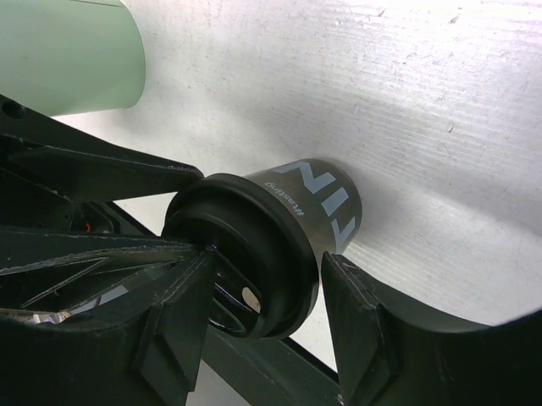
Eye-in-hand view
(1) How far is the green cup from my fingertips?
A: 139 mm B: 237 mm
Solution: B
